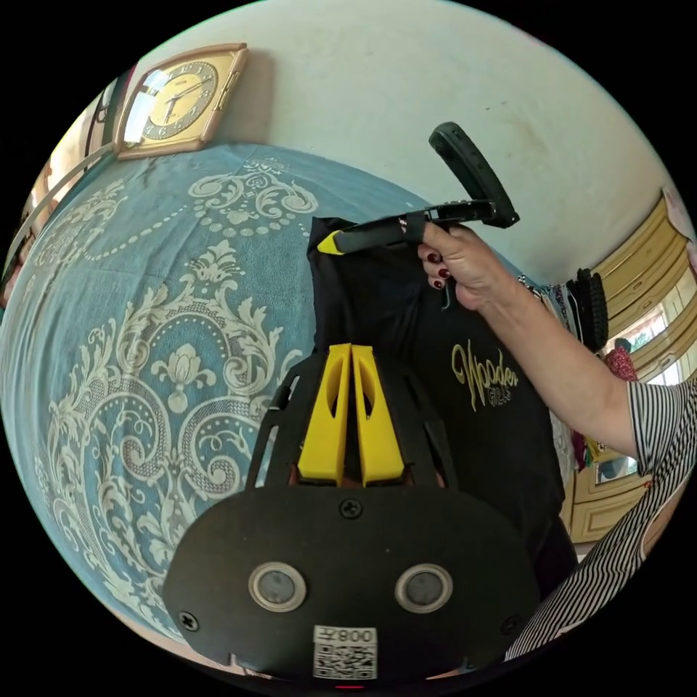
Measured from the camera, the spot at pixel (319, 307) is 220 millimetres away.
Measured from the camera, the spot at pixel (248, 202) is 251 millimetres away.
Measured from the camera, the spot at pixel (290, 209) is 280 millimetres away.
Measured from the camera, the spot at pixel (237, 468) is 134 millimetres away.
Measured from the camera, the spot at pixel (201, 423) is 136 millimetres away.
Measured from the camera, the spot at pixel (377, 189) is 447 millimetres away.
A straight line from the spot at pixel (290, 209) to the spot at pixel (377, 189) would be 318 millimetres long.
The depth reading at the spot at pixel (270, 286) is 213 millimetres.
